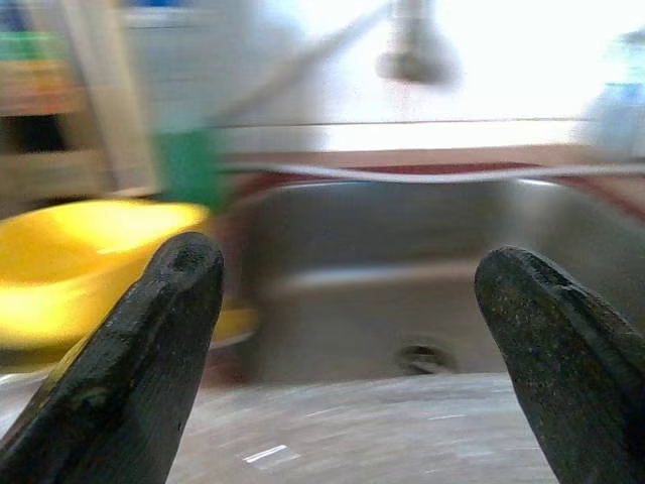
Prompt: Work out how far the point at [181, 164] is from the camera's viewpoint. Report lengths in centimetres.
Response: 35.9 centimetres

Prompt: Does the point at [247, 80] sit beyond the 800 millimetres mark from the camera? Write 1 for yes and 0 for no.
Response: 0

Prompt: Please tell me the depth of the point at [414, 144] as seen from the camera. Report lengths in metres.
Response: 0.569 metres

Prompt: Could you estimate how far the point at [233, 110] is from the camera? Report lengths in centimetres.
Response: 51.9 centimetres

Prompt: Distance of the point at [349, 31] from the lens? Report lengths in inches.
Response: 19.2 inches

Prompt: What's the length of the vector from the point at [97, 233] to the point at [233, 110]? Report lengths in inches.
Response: 11.8 inches

